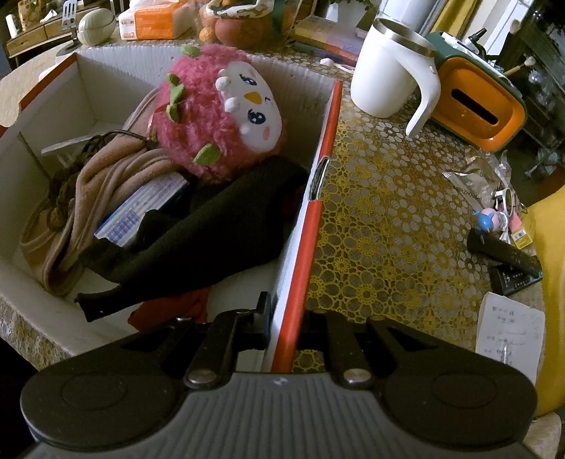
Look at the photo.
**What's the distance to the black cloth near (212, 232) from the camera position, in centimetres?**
~14.8 centimetres

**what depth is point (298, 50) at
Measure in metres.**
~0.383 metres

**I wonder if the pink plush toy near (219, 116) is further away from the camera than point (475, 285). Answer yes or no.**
no

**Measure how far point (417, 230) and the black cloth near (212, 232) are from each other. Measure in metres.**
~0.213 metres

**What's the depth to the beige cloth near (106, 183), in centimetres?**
~15.2 centimetres

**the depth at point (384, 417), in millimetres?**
~40 millimetres

